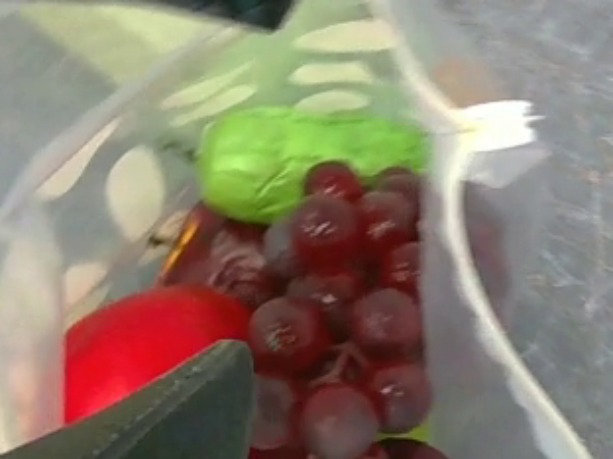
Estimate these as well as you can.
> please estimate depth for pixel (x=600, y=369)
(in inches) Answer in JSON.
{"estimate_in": 15.2}
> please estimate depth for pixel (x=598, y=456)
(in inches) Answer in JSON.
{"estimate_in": 14.5}
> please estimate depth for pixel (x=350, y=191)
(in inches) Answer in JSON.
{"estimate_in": 10.5}
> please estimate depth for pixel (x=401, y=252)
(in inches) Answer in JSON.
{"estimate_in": 9.8}
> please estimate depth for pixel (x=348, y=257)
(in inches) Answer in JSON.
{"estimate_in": 9.9}
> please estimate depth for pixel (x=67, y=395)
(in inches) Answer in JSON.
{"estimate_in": 9.9}
